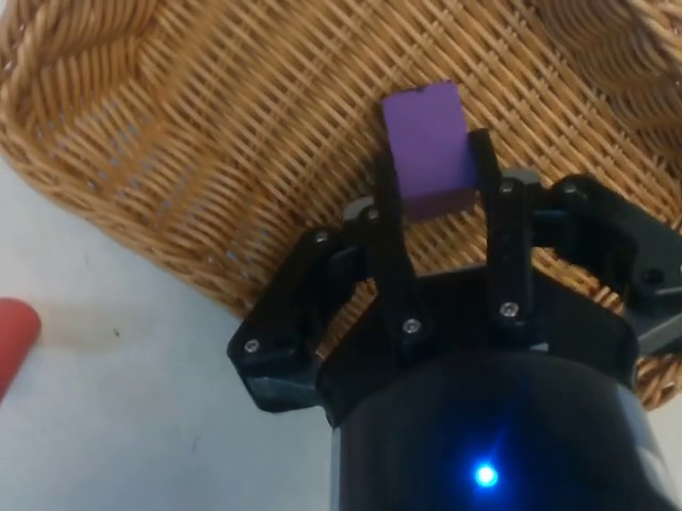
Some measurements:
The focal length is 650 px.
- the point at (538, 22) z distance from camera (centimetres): 25.6
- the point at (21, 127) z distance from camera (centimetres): 21.5
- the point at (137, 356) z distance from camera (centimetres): 33.4
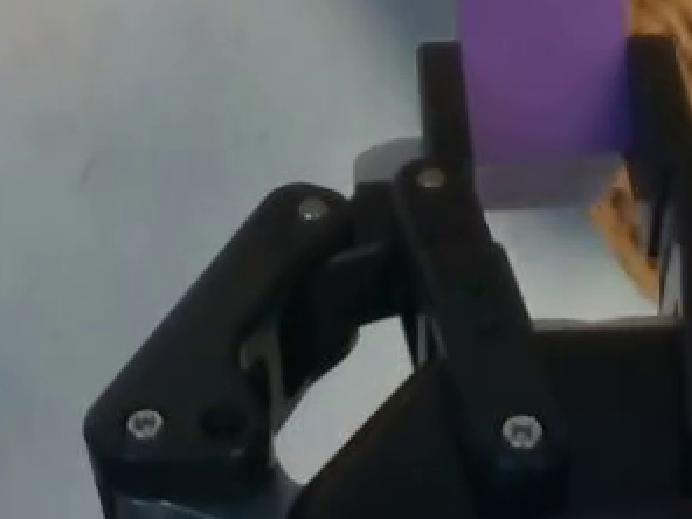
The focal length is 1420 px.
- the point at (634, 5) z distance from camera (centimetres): 37.7
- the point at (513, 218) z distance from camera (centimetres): 42.0
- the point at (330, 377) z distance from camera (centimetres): 44.5
